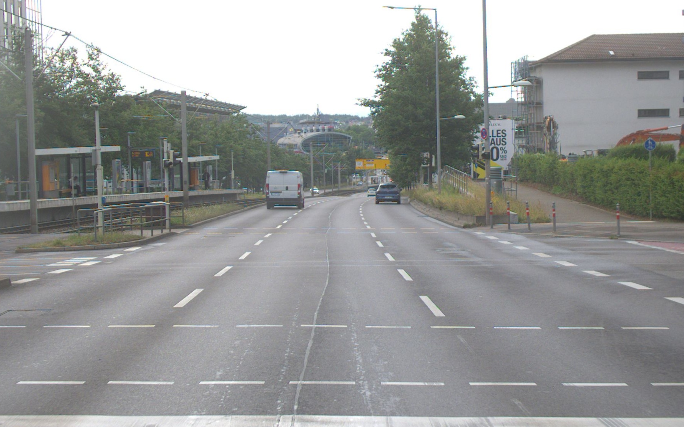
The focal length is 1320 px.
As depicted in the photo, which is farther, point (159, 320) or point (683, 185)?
point (683, 185)

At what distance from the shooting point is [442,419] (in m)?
8.72

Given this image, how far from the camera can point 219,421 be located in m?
8.60

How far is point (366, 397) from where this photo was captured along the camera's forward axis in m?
9.48

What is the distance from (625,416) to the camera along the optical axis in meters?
8.89

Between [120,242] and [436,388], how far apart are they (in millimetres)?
24472

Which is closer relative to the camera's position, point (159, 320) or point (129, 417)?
point (129, 417)

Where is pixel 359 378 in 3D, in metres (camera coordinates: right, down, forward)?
(0.14, 1.31, 10.50)

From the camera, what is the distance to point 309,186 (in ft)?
247

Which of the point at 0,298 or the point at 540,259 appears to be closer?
the point at 0,298

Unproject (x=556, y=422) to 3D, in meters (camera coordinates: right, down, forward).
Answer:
(1.40, 1.35, 8.57)

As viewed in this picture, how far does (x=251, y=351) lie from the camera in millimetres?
12228

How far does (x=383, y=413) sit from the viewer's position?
8.92m

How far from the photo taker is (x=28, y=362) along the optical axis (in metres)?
11.5

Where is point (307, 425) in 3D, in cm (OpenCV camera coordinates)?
(-22, 135, 847)

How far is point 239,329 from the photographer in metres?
14.0

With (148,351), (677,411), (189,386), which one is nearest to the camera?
(677,411)

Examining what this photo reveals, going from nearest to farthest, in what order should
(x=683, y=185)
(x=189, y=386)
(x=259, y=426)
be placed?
1. (x=259, y=426)
2. (x=189, y=386)
3. (x=683, y=185)

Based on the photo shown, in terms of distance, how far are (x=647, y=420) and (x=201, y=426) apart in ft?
9.79

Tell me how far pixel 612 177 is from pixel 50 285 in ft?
129

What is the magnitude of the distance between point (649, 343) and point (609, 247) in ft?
64.5

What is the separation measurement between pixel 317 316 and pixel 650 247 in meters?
18.5

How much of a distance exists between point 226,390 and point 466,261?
56.0 ft
